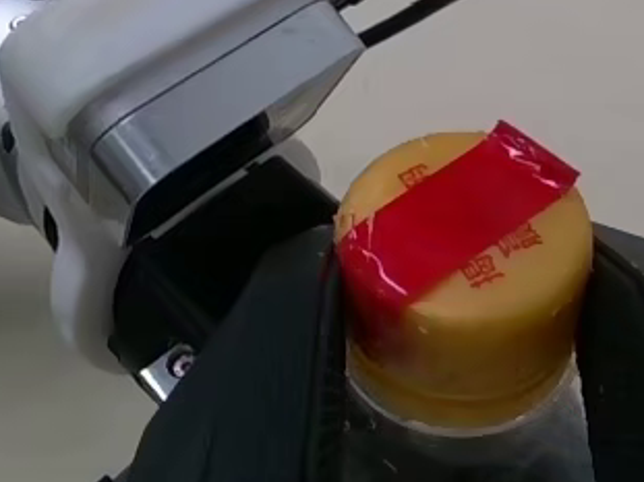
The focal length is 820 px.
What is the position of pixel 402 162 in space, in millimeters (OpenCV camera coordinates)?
(9, -9, 95)

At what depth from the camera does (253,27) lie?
0.351 feet

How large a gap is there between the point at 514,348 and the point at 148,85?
55mm

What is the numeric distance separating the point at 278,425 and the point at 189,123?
51 mm

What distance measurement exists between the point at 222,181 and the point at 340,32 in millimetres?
38

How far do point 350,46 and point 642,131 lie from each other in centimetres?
23.9

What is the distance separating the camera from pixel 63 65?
0.10 metres

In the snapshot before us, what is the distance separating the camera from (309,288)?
0.08 m

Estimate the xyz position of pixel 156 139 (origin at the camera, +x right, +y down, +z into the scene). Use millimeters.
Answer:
(-21, -13, 104)

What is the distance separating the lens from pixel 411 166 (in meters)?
0.09

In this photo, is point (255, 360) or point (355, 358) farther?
point (355, 358)

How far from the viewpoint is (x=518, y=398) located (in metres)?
0.09

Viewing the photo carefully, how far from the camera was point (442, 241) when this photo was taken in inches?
3.42

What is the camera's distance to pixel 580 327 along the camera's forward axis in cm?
9.1

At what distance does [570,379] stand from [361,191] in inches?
1.37

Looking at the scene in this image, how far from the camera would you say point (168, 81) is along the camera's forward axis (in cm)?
10.4

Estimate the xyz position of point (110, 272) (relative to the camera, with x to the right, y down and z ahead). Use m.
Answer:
(-0.036, 0.005, 0.143)

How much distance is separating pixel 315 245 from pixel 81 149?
36 mm

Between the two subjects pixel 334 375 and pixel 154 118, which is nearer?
pixel 334 375

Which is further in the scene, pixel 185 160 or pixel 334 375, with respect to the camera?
pixel 185 160

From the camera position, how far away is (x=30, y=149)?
0.12 m
